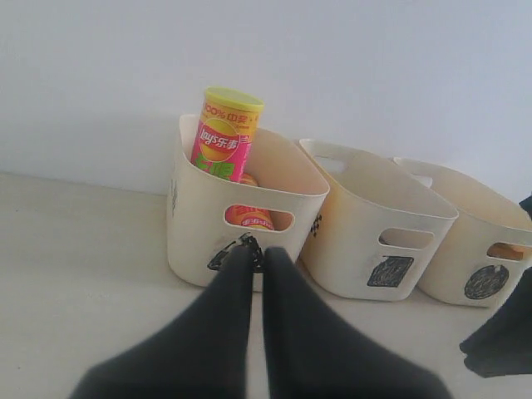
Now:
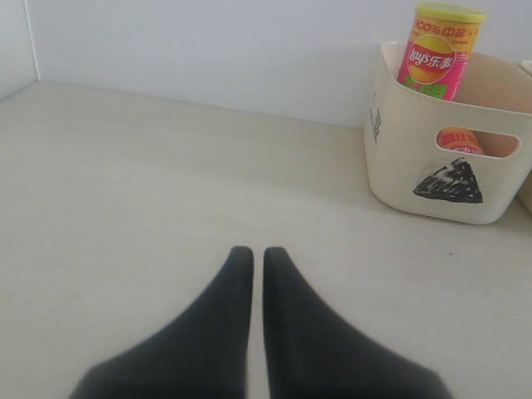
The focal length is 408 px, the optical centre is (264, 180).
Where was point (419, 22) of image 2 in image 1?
[207, 106]
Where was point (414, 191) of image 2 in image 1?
[208, 266]
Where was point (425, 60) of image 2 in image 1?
[213, 140]
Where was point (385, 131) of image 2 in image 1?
[179, 206]
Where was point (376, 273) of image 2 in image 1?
hidden
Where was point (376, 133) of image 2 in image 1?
[173, 206]
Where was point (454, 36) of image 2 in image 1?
[237, 121]
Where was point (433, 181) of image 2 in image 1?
[225, 255]
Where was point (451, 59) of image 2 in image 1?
[236, 141]
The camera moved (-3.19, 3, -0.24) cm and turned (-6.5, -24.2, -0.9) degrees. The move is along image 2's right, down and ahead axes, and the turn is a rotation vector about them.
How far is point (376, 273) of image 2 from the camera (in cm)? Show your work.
Match in image 1: hidden, so can't triangulate
Depth by eye ≈ 36.0 cm
